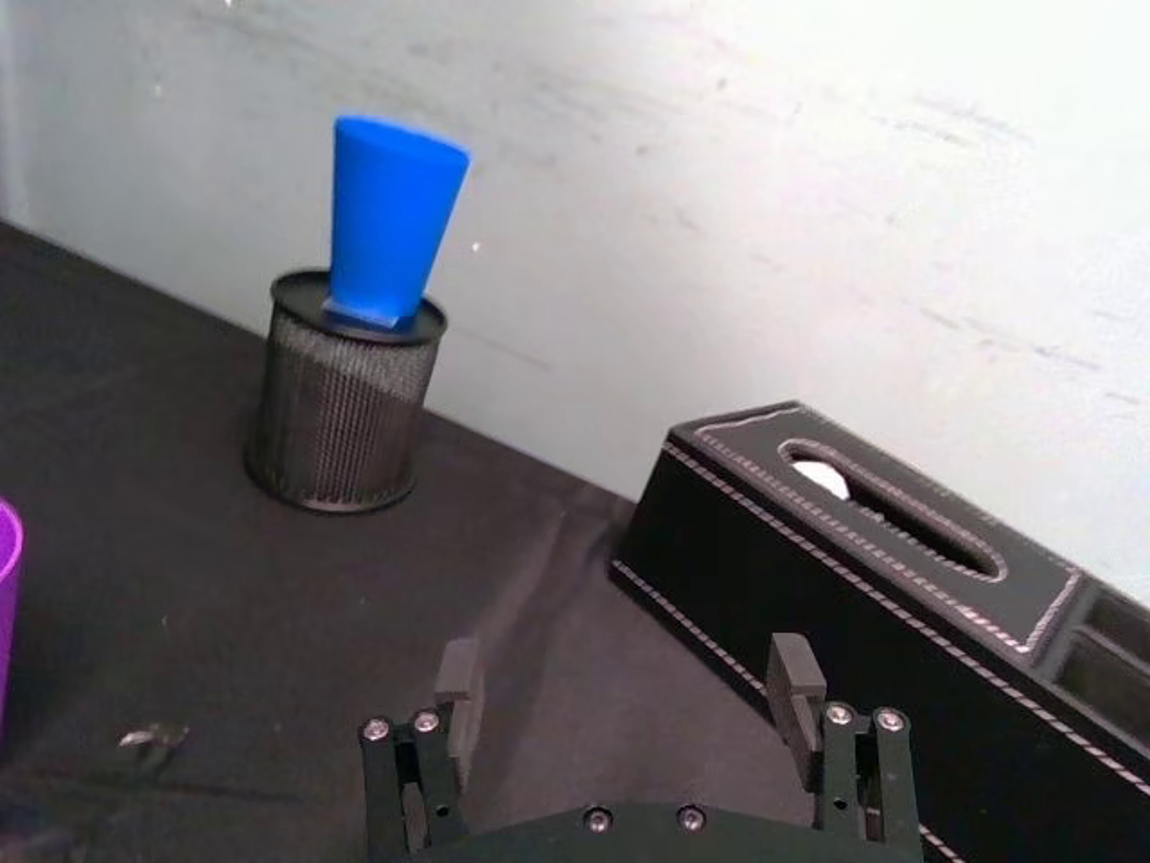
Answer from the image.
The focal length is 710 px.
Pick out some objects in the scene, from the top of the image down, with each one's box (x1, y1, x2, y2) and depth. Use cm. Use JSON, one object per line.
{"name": "blue plastic cup", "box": [329, 117, 469, 327], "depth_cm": 31.0}
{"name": "black mesh pen holder", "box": [244, 271, 447, 512], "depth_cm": 32.9}
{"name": "black leather tissue box", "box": [613, 403, 1150, 863], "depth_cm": 24.7}

